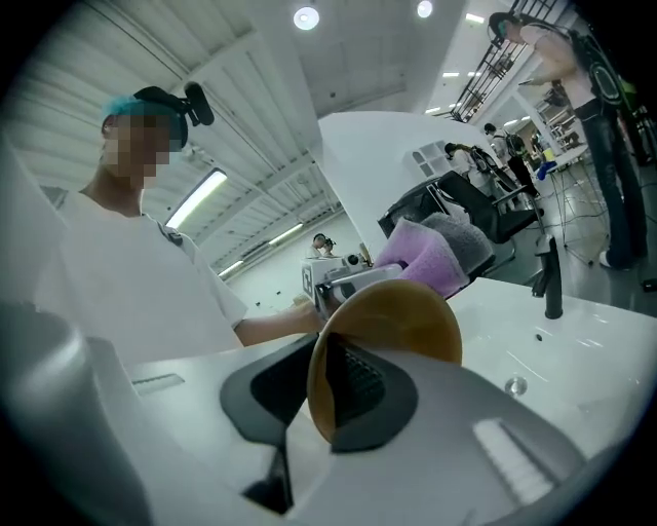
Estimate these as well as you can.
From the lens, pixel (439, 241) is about 0.11 m away.
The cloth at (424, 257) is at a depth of 0.12 m.
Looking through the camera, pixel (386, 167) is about 2.44 m away.
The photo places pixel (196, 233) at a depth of 2.70 m.
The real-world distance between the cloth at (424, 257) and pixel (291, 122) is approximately 2.34 m.
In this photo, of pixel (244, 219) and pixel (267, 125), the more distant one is pixel (244, 219).
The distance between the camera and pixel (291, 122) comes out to 1.60 m.
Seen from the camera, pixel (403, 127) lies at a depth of 2.36 m.
